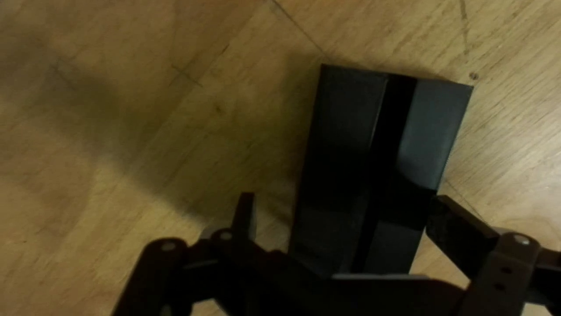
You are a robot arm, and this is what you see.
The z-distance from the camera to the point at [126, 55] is 0.134 metres.
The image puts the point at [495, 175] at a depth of 0.170 metres.
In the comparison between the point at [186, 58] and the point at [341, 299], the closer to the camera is the point at [341, 299].
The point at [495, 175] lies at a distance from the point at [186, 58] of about 0.165 metres.
